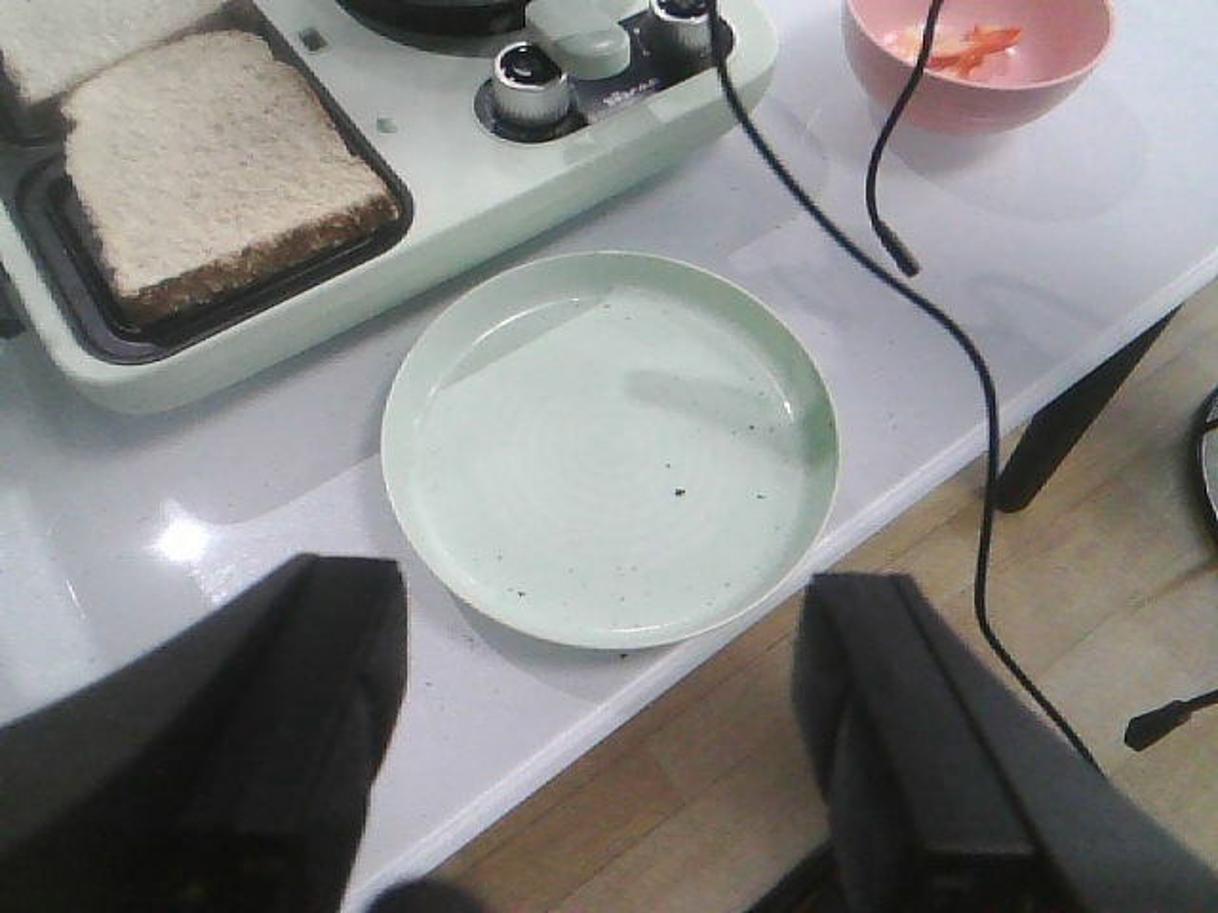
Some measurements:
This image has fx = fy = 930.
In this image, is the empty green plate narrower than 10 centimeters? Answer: no
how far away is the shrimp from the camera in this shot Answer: 50.1 centimeters
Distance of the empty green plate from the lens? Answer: 39.2 centimeters
